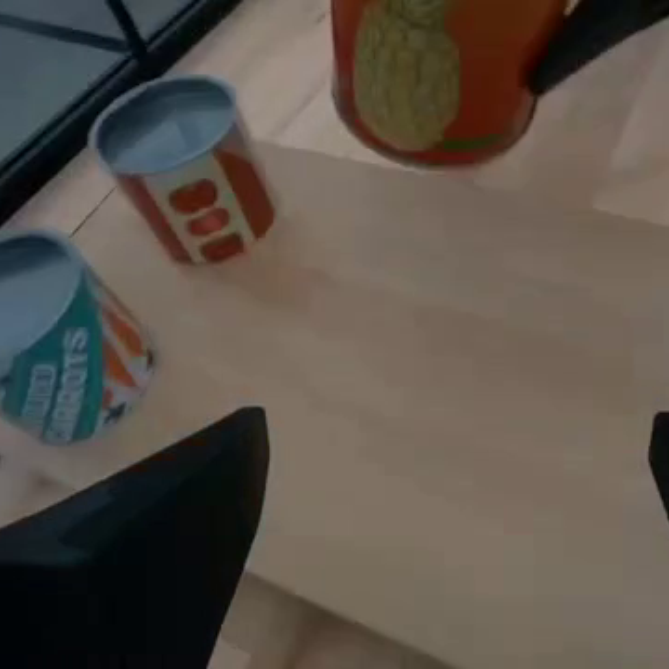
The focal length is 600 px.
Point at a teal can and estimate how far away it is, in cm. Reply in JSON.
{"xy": [32, 344], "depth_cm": 20.3}
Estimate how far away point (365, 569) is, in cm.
20.4
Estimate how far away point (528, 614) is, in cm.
19.1
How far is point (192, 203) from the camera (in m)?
0.257
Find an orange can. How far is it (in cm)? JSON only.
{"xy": [201, 168], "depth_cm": 24.7}
